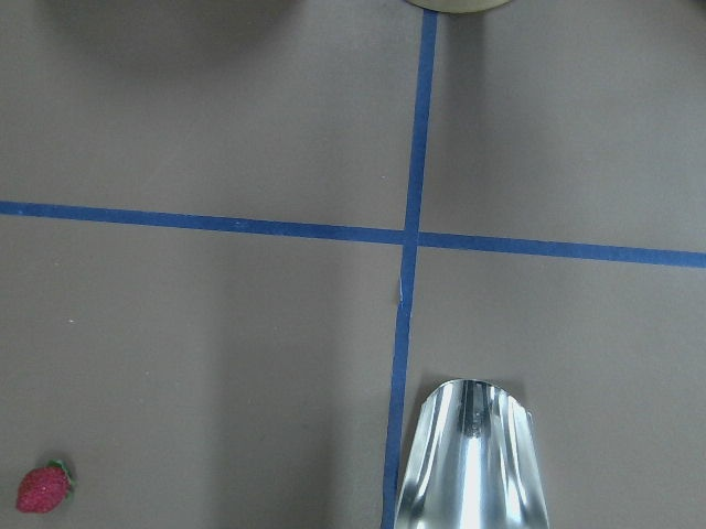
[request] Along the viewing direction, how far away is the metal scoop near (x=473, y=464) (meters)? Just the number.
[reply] 0.330
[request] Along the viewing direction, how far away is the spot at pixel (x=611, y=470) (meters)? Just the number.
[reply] 0.342
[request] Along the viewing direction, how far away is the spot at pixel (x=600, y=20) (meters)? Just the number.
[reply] 0.342
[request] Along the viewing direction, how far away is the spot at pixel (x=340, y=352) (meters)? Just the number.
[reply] 0.356
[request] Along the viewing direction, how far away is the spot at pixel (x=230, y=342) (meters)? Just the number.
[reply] 0.363
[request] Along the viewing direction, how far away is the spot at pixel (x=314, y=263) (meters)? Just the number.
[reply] 0.358
